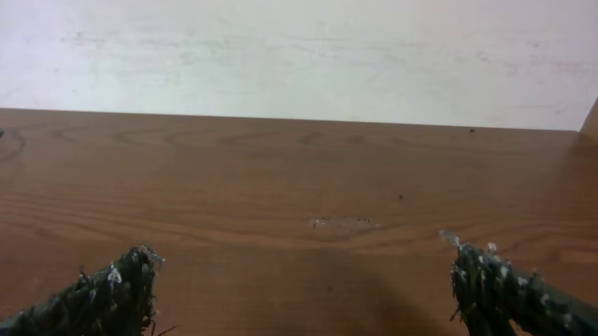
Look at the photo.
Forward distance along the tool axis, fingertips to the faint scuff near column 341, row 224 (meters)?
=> 0.226 m
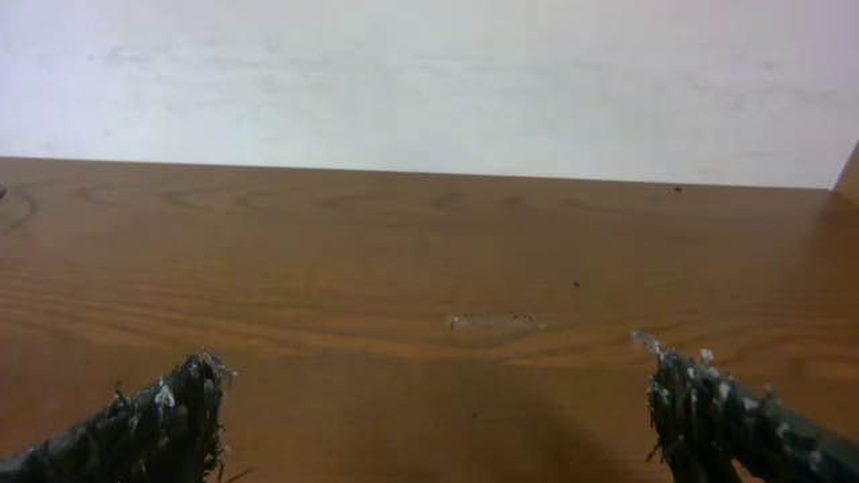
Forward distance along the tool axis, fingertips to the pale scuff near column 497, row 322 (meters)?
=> 0.227 m
